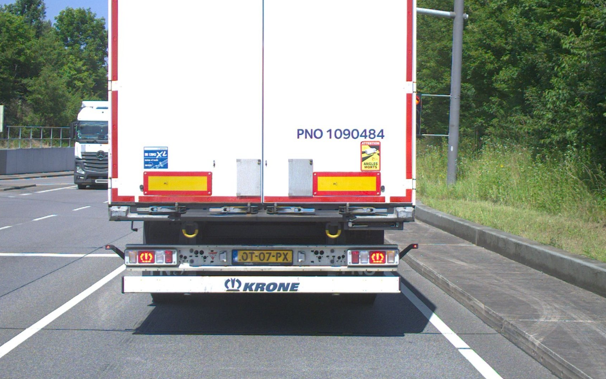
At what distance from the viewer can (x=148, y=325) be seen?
37.0 ft

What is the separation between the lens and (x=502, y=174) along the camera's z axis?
104ft

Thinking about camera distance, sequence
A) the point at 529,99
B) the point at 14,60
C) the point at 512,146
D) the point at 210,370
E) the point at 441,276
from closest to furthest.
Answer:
the point at 210,370
the point at 441,276
the point at 512,146
the point at 529,99
the point at 14,60

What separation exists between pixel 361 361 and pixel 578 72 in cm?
1780

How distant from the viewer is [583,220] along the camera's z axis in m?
21.3

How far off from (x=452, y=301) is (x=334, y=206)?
4.12m

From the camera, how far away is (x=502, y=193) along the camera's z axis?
29.6 m

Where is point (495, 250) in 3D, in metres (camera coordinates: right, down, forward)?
(3.16, 1.00, 20.00)

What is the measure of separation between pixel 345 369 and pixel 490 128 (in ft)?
99.6

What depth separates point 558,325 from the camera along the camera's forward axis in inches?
423

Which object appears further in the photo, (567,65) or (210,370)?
(567,65)

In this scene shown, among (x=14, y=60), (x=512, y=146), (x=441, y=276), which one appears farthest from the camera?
(x=14, y=60)

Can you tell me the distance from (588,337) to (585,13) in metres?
18.9

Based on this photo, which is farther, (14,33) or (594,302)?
(14,33)

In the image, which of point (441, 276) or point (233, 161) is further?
point (441, 276)

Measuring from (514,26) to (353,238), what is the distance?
86.0 ft

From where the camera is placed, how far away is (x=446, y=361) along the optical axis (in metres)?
9.46

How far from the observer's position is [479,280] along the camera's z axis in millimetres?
14848

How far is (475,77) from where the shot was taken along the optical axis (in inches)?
1529

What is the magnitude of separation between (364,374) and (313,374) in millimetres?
390

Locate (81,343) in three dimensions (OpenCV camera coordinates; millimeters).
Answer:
(-1839, 1270, 10102)

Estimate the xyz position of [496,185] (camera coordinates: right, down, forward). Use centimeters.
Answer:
(479, -10, 3019)

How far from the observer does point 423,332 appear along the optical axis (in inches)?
436
